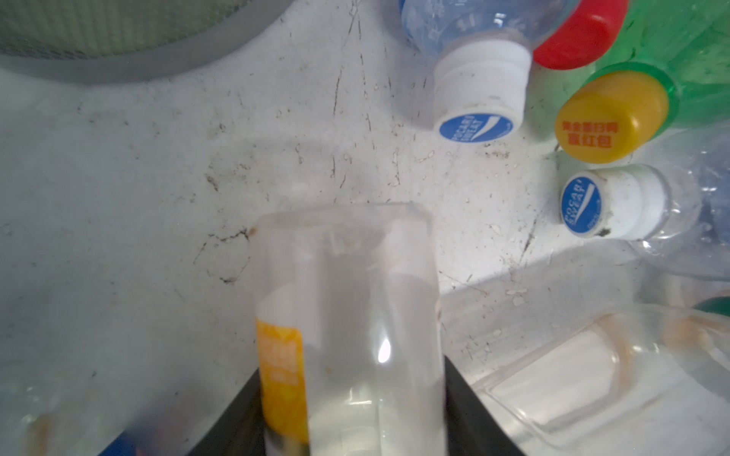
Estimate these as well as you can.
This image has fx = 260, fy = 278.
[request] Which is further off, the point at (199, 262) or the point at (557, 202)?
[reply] the point at (557, 202)
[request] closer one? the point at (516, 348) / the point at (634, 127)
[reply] the point at (634, 127)
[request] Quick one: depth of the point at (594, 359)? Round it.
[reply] 13 cm
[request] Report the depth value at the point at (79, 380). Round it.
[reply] 10 cm
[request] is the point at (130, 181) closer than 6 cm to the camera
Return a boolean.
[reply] false
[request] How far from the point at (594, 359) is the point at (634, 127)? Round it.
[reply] 11 cm
